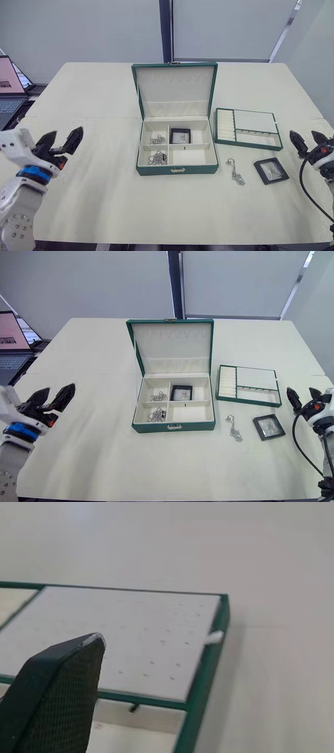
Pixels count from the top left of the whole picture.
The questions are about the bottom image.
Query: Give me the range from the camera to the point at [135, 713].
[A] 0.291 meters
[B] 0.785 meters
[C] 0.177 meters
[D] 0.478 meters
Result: C
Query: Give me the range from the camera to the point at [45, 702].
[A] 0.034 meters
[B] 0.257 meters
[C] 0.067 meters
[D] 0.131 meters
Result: C
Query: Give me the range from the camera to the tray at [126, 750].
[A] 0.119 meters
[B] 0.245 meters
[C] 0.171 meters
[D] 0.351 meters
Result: C
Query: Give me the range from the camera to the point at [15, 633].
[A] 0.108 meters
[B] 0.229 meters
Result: B
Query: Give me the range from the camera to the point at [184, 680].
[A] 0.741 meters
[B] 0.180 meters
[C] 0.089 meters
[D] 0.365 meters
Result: B
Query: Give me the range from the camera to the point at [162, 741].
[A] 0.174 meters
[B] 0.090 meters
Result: A
